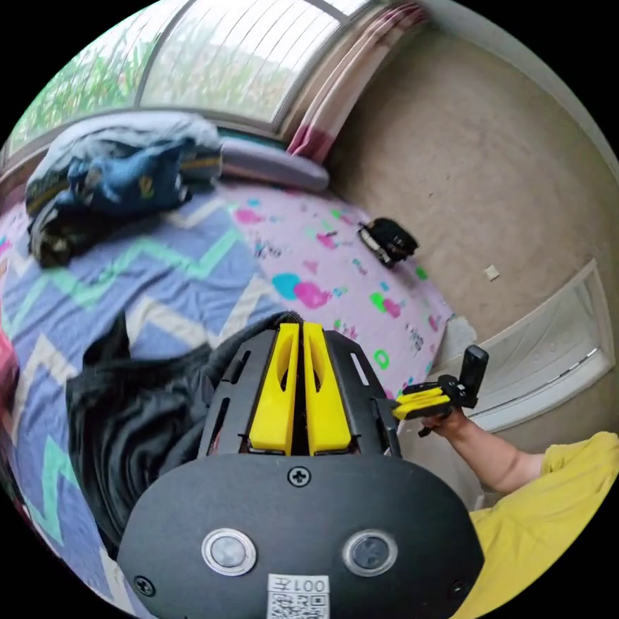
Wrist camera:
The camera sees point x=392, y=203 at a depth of 131.3 cm.
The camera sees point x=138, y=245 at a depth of 41.9 cm.
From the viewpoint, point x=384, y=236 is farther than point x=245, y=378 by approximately 96.2 cm.
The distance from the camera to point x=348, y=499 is 3.6 cm.
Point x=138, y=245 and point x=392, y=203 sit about 154.5 cm from each other.
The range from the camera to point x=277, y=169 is 99.5 cm.
